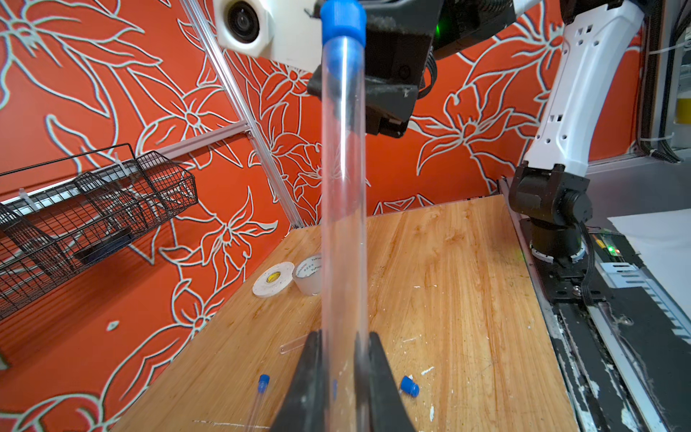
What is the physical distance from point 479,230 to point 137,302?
2.517 ft

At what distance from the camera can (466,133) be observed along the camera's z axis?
2.132 feet

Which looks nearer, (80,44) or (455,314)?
(455,314)

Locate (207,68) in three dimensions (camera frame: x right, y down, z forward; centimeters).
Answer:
(-44.6, -41.3, 75.8)

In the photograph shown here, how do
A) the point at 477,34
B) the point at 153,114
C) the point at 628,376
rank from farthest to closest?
the point at 153,114
the point at 628,376
the point at 477,34

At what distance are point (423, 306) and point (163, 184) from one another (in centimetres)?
64.3

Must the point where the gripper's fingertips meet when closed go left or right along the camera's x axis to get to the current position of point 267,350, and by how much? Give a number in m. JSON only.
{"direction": "left", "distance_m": 0.157}

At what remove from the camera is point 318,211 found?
95.9cm

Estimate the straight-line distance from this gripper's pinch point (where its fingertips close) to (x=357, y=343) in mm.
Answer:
32

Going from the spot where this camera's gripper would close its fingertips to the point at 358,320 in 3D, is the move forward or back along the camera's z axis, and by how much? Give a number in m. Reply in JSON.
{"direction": "back", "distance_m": 0.027}

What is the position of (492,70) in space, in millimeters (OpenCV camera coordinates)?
(334, -304, 569)

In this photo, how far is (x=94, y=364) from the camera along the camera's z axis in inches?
18.31

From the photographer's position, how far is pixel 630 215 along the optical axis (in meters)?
0.409

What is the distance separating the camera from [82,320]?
46.0 centimetres

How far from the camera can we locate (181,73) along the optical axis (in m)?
0.682

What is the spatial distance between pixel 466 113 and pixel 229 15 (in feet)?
2.016

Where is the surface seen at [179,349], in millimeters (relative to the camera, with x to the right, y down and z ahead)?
(-417, 320, 590)

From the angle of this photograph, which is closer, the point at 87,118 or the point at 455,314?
the point at 455,314

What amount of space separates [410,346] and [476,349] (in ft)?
0.290

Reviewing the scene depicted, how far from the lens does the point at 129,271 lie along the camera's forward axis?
1.741 ft

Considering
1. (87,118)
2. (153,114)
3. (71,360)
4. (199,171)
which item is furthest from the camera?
(199,171)

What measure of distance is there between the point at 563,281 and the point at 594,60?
0.277m

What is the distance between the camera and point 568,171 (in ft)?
1.050

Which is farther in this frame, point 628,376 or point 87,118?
point 87,118

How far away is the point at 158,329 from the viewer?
0.562 metres

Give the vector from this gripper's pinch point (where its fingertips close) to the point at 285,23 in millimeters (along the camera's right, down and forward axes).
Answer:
(-42, -165, 64)

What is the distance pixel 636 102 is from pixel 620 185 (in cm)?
18.8
